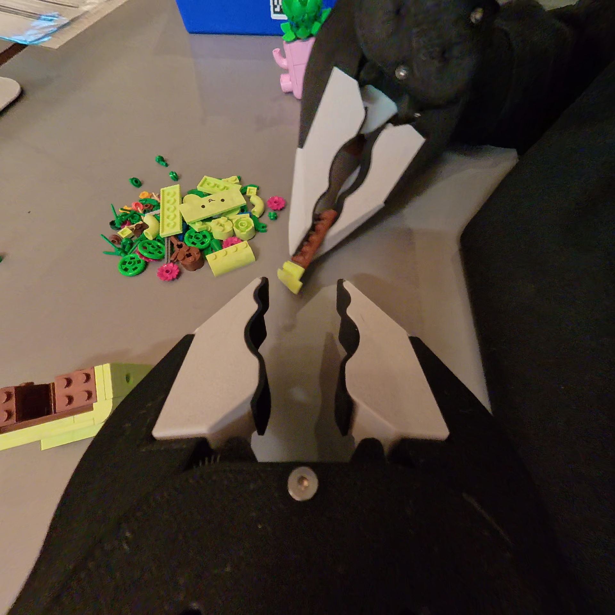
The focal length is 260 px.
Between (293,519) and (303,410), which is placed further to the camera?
(303,410)

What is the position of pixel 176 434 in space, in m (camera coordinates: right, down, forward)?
(-0.032, 0.031, 0.062)

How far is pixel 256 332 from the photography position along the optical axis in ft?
0.31

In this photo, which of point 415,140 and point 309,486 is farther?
point 415,140

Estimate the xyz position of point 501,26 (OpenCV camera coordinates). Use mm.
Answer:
(159, -229, 211)

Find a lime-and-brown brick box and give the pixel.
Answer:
[56,402]

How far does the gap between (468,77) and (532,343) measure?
0.15m

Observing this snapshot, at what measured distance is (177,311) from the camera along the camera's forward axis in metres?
0.18

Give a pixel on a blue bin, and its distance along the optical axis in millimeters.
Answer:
(229, 16), 328 millimeters

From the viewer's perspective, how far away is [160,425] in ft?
0.21

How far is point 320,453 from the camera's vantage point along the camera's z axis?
14.6 centimetres

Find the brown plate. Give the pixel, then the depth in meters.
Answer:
[314, 238], 0.167 meters

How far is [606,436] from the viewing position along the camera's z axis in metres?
0.11

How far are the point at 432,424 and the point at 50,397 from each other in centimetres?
17.4

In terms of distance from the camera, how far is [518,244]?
0.16 metres

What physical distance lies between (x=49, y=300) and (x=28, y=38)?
0.40 m

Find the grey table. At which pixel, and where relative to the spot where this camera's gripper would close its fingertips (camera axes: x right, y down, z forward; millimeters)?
(83,316), offset (-152, 20, 22)

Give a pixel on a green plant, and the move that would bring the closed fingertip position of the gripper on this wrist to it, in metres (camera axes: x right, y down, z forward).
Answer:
(304, 18), offset (-0.003, -0.239, 0.074)

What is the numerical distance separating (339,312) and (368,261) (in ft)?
0.28

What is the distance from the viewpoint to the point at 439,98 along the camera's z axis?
5.53 inches

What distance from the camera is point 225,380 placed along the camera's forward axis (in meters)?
0.08

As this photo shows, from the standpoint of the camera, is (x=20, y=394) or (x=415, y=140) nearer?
(x=20, y=394)
